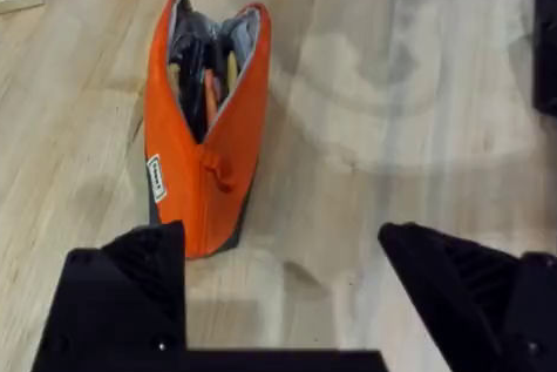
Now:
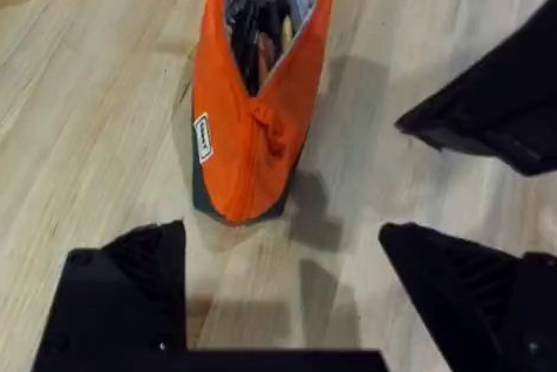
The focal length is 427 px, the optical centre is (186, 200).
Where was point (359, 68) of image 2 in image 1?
[303, 96]
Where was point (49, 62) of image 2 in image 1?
[0, 105]
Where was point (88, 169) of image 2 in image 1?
[46, 212]
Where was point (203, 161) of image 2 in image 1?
[158, 201]
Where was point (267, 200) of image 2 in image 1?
[221, 236]
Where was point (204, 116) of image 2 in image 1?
[156, 157]
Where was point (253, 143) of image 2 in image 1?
[203, 187]
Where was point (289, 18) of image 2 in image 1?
[233, 54]
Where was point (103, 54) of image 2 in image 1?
[55, 94]
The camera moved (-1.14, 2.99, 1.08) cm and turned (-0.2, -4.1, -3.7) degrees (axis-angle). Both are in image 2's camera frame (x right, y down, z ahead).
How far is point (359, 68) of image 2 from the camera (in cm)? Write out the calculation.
Match in image 1: (303, 96)
Lens distortion: small
Without the rotation = (303, 96) rotated by (0.2, 4.1, 3.7) degrees = (343, 101)
Shift in y = 101 - 68 = 33 px
Pixels from centre = 101 - 200 = -99 px
Depth = (focal length * move down - pixels from centre * move ahead) / shift = (427 * 2.99 - (-99) * 1.08) / 33 = (1276.73 - (-106.92)) / 33 = 1383.65 / 33 = 41.9 cm
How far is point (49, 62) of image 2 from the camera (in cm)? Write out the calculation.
Match in image 1: (0, 105)
Lens distortion: small
Without the rotation = (0, 105) rotated by (0.2, 4.1, 3.7) degrees = (41, 96)
Shift in y = 96 - 62 = 34 px
Pixels from centre = 96 - 200 = -104 px
Depth = (focal length * move down - pixels from centre * move ahead) / shift = (427 * 2.99 - (-104) * 1.08) / 34 = (1276.73 - (-112.32)) / 34 = 1389.05 / 34 = 40.9 cm
